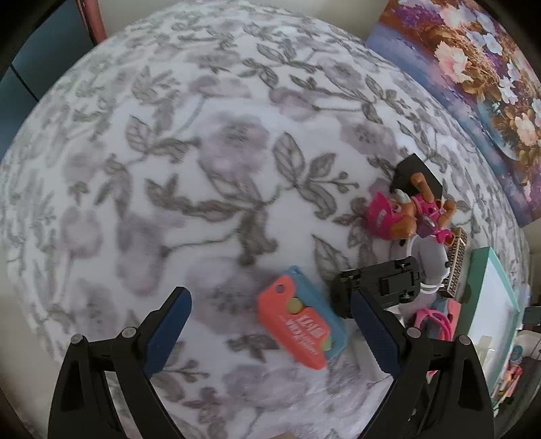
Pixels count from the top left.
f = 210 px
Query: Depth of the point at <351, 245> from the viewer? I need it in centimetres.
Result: about 15.6 cm
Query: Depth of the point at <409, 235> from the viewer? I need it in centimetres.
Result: about 12.8 cm
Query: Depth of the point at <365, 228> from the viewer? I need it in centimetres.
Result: about 16.0 cm
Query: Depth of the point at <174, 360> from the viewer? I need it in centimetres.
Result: about 12.3 cm
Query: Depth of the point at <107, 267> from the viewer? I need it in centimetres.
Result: about 12.9 cm
